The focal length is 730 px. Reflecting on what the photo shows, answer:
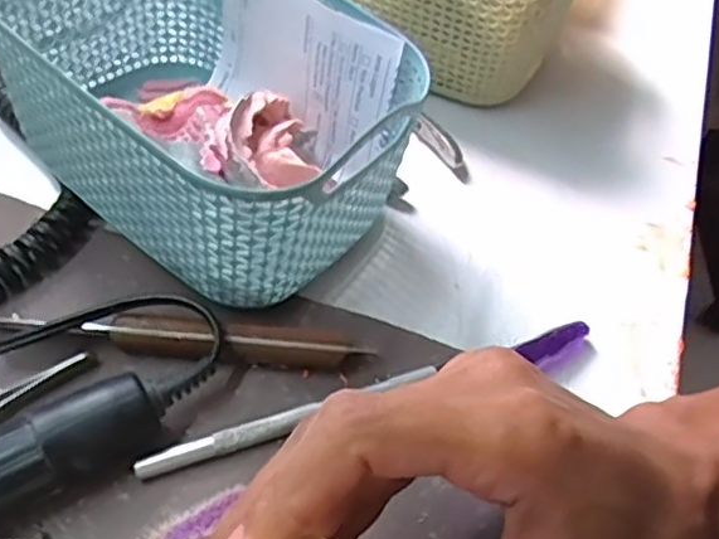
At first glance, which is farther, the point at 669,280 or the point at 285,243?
the point at 669,280

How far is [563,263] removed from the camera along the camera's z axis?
33.4cm

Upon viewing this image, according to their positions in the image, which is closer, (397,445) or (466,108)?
(397,445)

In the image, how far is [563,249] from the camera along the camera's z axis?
34.1 centimetres

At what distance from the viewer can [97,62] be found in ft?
1.165

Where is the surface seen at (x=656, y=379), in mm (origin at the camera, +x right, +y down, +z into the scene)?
(124, 46, 301)

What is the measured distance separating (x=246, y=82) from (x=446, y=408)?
0.244 meters

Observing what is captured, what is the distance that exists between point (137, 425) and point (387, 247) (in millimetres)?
136

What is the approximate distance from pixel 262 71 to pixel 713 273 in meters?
1.091

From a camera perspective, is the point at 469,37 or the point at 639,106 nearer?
the point at 469,37

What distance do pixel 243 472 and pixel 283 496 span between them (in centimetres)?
10.3

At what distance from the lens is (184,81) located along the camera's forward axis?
381 millimetres

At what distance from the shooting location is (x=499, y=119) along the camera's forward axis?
0.389 meters

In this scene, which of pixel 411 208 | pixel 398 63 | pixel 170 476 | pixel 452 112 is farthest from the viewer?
pixel 452 112

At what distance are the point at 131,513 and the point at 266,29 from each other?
0.219 metres

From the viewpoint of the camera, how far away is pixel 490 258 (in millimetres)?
333

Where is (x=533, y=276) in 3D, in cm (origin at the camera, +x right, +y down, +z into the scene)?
(7.8, 0.3, 32.7)

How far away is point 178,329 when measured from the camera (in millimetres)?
283

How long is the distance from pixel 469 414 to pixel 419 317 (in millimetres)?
143

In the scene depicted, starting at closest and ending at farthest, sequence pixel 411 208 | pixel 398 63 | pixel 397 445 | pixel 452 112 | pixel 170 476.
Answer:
pixel 397 445, pixel 170 476, pixel 398 63, pixel 411 208, pixel 452 112

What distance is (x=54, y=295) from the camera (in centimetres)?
30.8

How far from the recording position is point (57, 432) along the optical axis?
24.2 cm

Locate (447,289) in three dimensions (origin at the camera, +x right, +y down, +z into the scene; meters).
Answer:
(0.039, 0.009, 0.325)
